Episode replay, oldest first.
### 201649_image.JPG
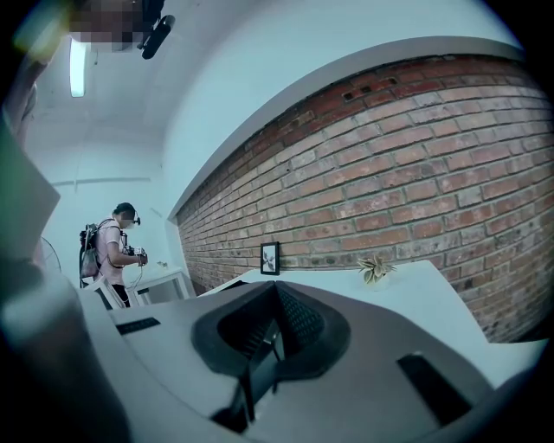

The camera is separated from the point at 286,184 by 21.3 in.
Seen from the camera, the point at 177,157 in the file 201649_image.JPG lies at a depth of 42.3 in.
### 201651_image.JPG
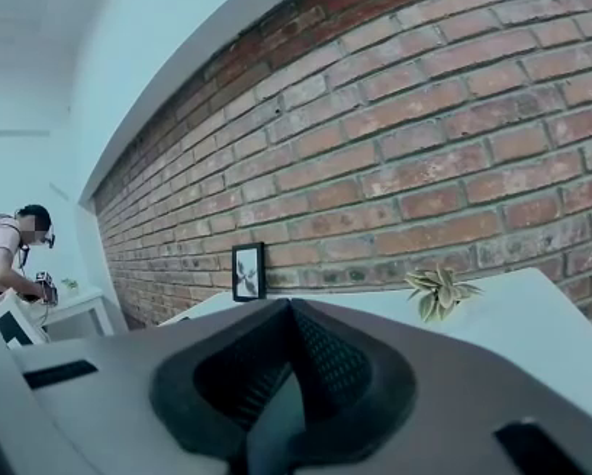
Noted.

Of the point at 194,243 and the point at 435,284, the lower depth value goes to the point at 435,284.
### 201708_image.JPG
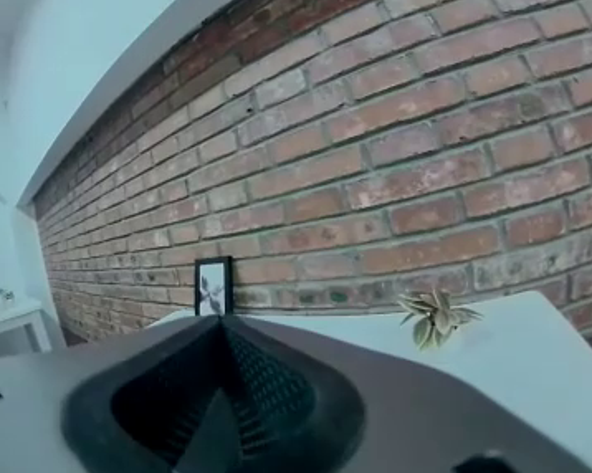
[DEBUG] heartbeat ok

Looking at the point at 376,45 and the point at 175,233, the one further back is the point at 175,233.
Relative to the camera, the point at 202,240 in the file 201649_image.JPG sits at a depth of 44.5 in.
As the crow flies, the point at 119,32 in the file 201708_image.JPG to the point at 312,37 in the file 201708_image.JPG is 18.4 in.
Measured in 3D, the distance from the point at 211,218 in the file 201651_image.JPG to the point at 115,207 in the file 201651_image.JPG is 39.6 in.
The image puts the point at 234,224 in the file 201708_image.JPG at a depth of 21.0 in.
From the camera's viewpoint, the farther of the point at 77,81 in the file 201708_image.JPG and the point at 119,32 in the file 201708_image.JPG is the point at 77,81 in the file 201708_image.JPG.
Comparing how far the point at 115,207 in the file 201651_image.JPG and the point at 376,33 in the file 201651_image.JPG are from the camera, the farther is the point at 115,207 in the file 201651_image.JPG.
